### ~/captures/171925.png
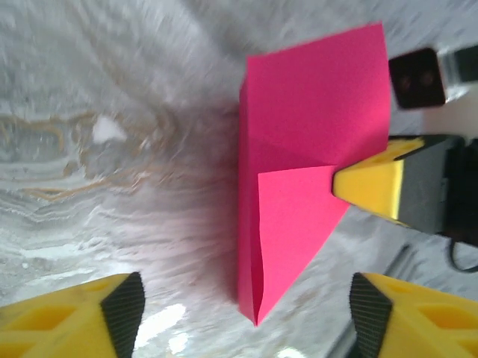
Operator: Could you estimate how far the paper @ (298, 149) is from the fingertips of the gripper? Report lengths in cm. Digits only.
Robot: 10.6
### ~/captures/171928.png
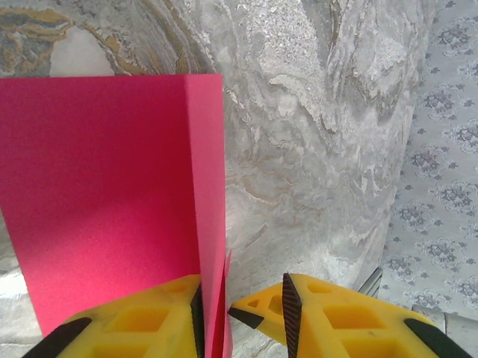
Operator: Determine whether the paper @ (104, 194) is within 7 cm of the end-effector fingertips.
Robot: yep
